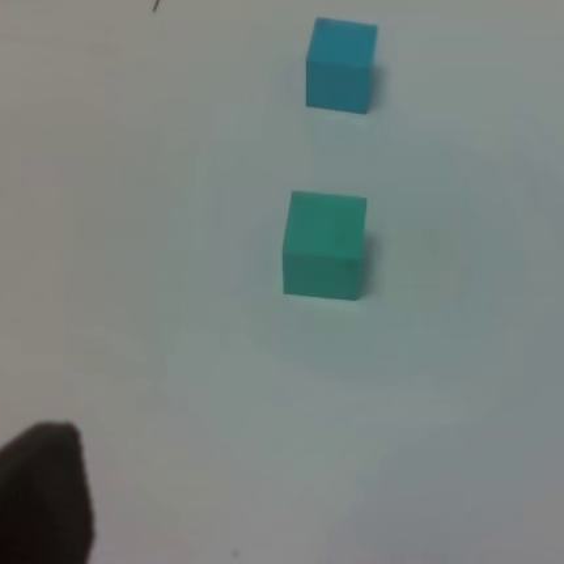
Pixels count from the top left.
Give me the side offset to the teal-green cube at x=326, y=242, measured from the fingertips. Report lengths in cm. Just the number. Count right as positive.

-1

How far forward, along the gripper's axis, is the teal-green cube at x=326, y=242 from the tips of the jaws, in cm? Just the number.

27

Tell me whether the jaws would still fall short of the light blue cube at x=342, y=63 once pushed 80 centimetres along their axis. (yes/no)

No.

